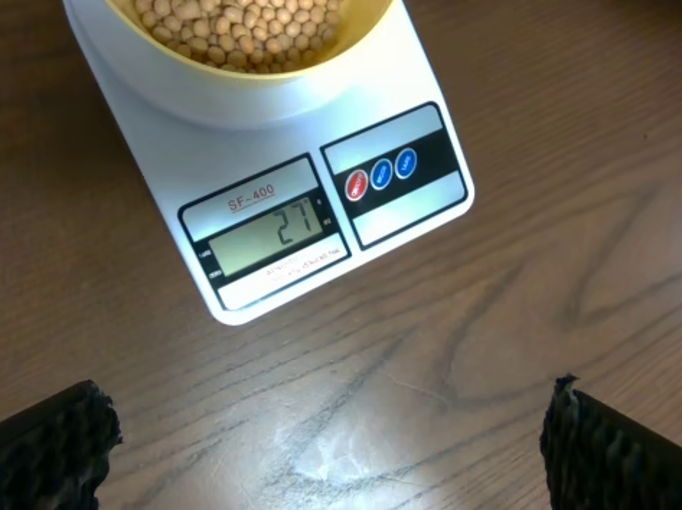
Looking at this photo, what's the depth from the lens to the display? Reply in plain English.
The camera is 22.5 centimetres from the display.
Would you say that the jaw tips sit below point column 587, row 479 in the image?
No.
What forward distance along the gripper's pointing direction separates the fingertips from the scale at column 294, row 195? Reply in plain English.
The scale is 14.2 centimetres ahead.
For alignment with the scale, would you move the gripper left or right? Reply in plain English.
From what I can see, left.
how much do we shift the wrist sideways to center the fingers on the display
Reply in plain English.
Probably 2.0 centimetres to the left.
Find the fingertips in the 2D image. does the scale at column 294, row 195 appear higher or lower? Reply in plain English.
In the 2D image, the scale at column 294, row 195 appears higher than the fingertips.
